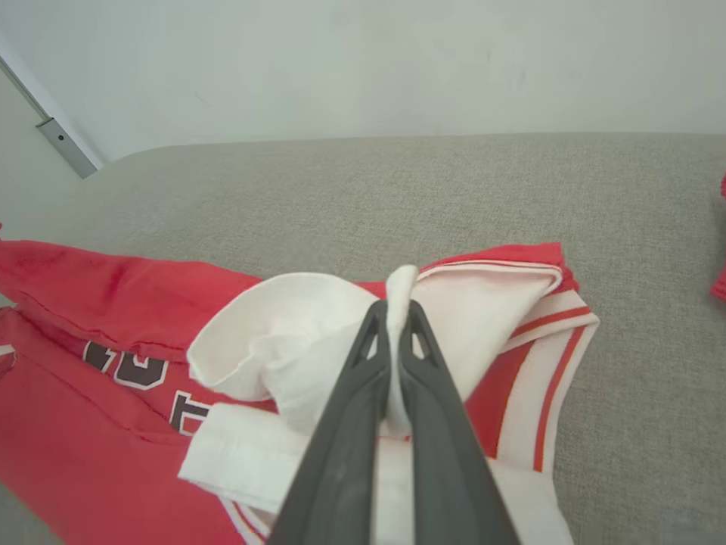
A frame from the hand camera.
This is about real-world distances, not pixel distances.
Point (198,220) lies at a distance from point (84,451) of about 19.2 cm.
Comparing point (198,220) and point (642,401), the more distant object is point (198,220).
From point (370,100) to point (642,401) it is 50.4 cm.
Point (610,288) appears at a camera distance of 16.9 cm.
